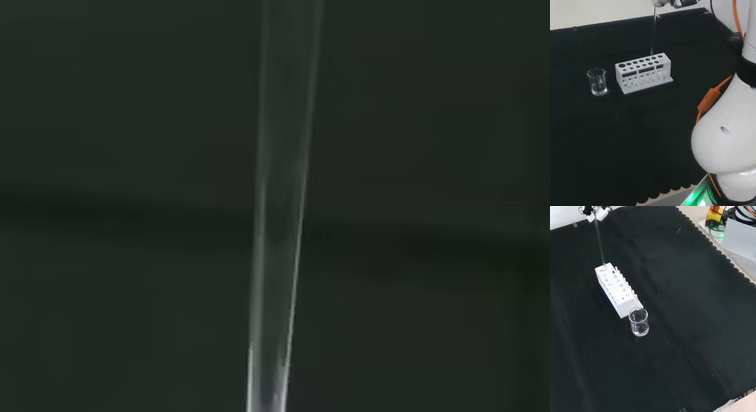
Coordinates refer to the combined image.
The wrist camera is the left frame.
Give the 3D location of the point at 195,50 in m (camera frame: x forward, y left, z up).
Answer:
(0.637, 0.040, 0.078)

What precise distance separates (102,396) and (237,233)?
102 millimetres

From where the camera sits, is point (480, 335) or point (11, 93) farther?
point (11, 93)

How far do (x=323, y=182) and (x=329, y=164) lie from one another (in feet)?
0.042

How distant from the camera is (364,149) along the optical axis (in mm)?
584

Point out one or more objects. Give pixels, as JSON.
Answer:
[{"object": "rod", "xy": [280, 186]}]

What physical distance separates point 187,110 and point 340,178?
0.281 ft

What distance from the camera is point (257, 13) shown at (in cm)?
66.0

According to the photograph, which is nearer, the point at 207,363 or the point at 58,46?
the point at 207,363

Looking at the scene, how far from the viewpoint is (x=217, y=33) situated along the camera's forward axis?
64.7 centimetres

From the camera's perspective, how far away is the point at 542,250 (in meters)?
0.538

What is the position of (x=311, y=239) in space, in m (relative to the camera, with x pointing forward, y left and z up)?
(0.542, -0.016, -0.015)

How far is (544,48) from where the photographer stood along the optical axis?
2.097ft

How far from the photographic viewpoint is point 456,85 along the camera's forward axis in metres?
0.617

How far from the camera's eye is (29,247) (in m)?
0.537

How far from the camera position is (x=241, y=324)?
1.665 feet

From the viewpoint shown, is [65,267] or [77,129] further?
[77,129]

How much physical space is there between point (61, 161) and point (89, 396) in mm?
138
